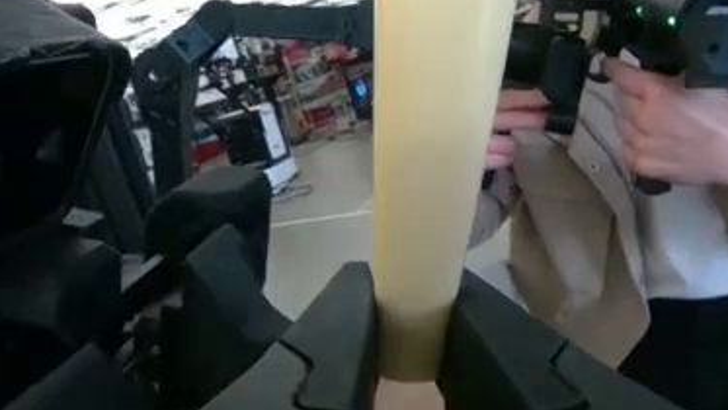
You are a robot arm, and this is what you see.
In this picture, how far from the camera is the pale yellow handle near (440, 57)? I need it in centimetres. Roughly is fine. around 6 centimeters
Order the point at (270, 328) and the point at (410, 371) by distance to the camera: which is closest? the point at (410, 371)
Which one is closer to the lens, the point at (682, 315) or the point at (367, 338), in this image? the point at (367, 338)
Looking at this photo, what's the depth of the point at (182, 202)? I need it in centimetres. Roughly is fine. around 17 centimeters
